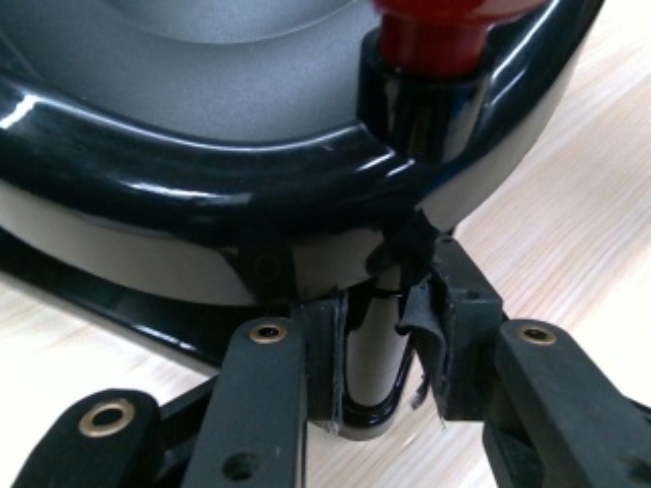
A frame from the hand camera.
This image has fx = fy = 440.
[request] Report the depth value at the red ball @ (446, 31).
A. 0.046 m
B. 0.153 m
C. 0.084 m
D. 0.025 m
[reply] A. 0.046 m
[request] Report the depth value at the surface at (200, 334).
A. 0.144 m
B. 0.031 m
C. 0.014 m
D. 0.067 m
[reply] A. 0.144 m
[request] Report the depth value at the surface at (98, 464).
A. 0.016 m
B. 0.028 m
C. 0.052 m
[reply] C. 0.052 m
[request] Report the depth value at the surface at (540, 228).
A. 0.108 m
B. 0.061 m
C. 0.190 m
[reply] C. 0.190 m
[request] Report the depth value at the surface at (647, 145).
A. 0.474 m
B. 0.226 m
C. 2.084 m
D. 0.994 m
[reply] B. 0.226 m
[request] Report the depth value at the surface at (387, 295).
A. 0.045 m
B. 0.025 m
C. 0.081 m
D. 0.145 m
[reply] C. 0.081 m
